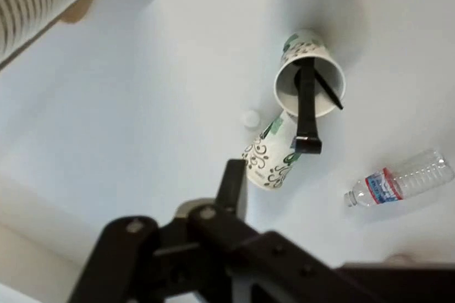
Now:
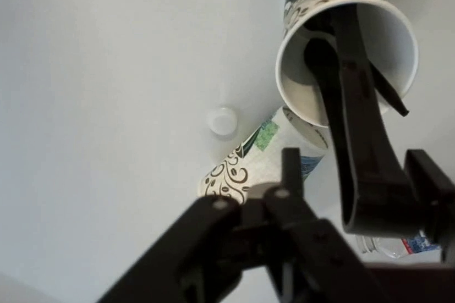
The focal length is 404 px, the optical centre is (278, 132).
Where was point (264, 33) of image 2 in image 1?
[273, 66]
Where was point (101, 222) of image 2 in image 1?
[175, 187]
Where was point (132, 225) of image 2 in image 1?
[195, 189]
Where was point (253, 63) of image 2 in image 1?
[268, 83]
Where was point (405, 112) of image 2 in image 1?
[341, 108]
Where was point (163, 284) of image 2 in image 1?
on the gripper
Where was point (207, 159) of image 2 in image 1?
[242, 142]
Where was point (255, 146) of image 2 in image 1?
[270, 132]
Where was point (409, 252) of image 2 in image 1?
[377, 202]
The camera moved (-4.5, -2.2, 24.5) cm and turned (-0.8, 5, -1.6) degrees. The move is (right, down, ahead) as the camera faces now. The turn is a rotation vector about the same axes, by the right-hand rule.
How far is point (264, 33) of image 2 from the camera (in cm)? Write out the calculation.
Same point in image 1: (273, 66)
Lens distortion: small
With the camera's turn undone = (273, 66) rotated by (0.8, -5, 1.6) degrees = (240, 59)
Disparity in y = 59 - 33 = 26 px
Pixels from centre = 59 - 132 = -73 px
Depth = (focal length * move down - pixels from centre * move ahead) / disparity = (404 * (-2.2) - (-73) * 24.5) / 26 = (-888.8 - (-1788.5)) / 26 = 899.7 / 26 = 34.6 cm
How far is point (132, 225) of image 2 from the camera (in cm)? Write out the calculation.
Same point in image 1: (195, 189)
Lens distortion: small
With the camera's turn undone = (195, 189) rotated by (0.8, -5, 1.6) degrees = (156, 182)
Disparity in y = 182 - 225 = -43 px
Pixels from centre = 182 - 132 = 50 px
Depth = (focal length * move down - pixels from centre * move ahead) / disparity = (404 * (-2.2) - 50 * 24.5) / (-43) = (-888.8 - 1225) / (-43) = -2113.8 / (-43) = 49.2 cm
